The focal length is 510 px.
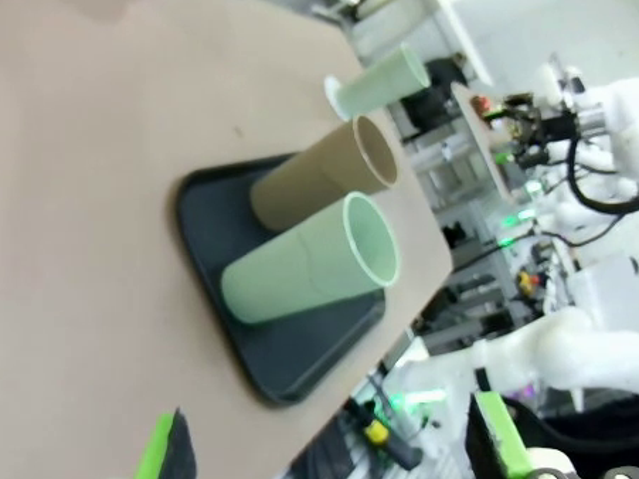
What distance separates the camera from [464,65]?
3516 mm

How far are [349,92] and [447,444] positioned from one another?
2.404 ft

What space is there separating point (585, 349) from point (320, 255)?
0.625 metres

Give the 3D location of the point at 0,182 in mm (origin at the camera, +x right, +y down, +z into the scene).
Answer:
(-244, -43, 342)

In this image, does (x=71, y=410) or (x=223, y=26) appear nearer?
(x=71, y=410)

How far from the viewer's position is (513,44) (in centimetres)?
439.6

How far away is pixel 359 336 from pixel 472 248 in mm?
1821

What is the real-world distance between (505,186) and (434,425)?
4.651 feet

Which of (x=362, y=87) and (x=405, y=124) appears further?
(x=405, y=124)

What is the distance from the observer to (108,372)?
0.368 metres

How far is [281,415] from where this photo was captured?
0.506 m

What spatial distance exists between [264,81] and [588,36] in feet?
14.600

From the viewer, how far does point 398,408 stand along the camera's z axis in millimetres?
954

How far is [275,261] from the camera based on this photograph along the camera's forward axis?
1.503 feet

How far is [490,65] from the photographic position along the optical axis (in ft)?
15.009

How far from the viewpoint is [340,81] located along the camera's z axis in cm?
97.6

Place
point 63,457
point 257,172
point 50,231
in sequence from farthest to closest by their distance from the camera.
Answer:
point 257,172
point 50,231
point 63,457

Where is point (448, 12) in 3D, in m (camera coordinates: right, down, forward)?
(0.882, -1.519, 3.173)

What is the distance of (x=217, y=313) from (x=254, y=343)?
0.173 feet

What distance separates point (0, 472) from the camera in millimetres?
267

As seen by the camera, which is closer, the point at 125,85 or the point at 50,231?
the point at 50,231

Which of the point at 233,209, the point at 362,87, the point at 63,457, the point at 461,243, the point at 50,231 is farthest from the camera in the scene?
the point at 461,243

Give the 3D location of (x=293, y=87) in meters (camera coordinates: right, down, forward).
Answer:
(-0.039, -0.243, 0.800)
